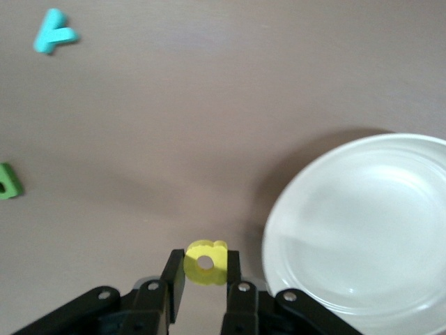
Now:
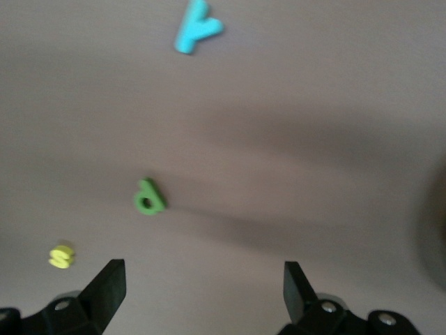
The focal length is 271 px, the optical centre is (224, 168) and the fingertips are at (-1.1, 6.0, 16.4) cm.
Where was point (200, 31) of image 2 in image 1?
[55, 36]
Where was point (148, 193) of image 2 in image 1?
[2, 177]
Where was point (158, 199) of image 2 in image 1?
[12, 184]
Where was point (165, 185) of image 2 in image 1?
[21, 171]
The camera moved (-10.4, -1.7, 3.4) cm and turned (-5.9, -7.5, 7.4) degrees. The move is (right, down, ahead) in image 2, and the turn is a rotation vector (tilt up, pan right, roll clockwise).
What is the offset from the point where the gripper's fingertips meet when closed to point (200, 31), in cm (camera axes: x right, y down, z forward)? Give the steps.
Same point in image 1: (55, 36)
Lens distortion: small
Without the rotation = (55, 36) rotated by (5.9, 7.5, -7.4) degrees = (77, 32)
Shift in x = 77 - 200 = -123 px
Pixels from centre = 77 - 224 = -147 px
Depth = (focal length · move right - pixels from centre · move ahead) / shift = (271 · (-10.4) - (-147) · 3.4) / (-123) = (-2818.4 - (-499.8)) / (-123) = -2318.6 / (-123) = 18.9 cm
Right of the camera = (x - centre x) · depth / focal length = (200 - 224) · 18.9 / 271 = -1.7 cm
Down from the camera = (y - centre y) · depth / focal length = (31 - 168) · 18.9 / 271 = -9.6 cm
Offset = (right, down, depth) - fingertips = (-1.7, -9.6, 18.9) - (-1.1, 6.0, 16.4) = (-0.6, -15.6, 2.5) cm
If I closed now, would that point be between the fingertips? no
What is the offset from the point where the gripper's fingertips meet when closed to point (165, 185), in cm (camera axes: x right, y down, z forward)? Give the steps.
Same point in image 1: (21, 171)
Lens distortion: small
Without the rotation = (21, 171) rotated by (5.9, 7.5, -7.4) degrees = (72, 166)
Shift in x = 72 - 165 = -93 px
Pixels from centre = 72 - 224 = -152 px
Depth = (focal length · move right - pixels from centre · move ahead) / shift = (271 · (-10.4) - (-152) · 3.4) / (-93) = (-2818.4 - (-516.8)) / (-93) = -2301.6 / (-93) = 24.7 cm
Right of the camera = (x - centre x) · depth / focal length = (165 - 224) · 24.7 / 271 = -5.4 cm
Down from the camera = (y - centre y) · depth / focal length = (185 - 168) · 24.7 / 271 = 1.5 cm
Offset = (right, down, depth) - fingertips = (-5.4, 1.5, 24.7) - (-1.1, 6.0, 16.4) = (-4.3, -4.5, 8.3) cm
If I closed now, would that point be between the fingertips? no
